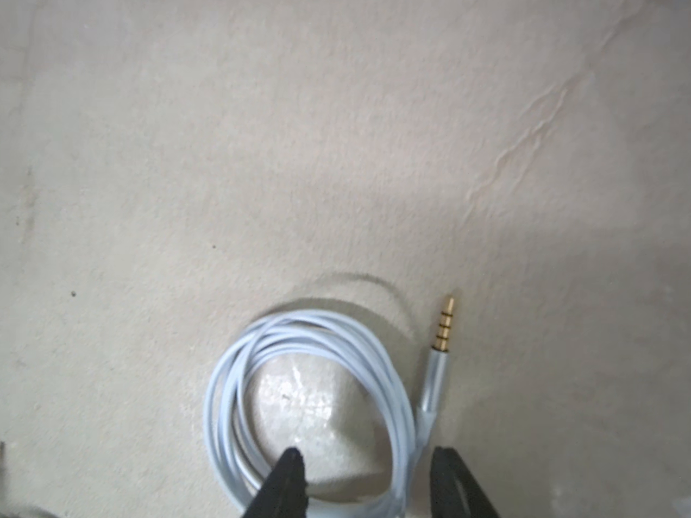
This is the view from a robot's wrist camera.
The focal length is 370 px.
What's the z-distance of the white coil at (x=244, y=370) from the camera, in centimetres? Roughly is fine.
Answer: Estimated at 12 centimetres.
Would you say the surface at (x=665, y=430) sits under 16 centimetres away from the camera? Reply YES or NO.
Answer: YES.
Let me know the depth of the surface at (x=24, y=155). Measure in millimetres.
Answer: Around 144 millimetres.
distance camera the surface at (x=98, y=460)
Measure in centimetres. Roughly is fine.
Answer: It's about 14 centimetres away.
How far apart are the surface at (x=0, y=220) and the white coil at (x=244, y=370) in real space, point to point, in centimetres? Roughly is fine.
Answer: They're about 11 centimetres apart.
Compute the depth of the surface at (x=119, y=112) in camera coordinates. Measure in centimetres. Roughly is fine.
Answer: 13 centimetres from the camera.
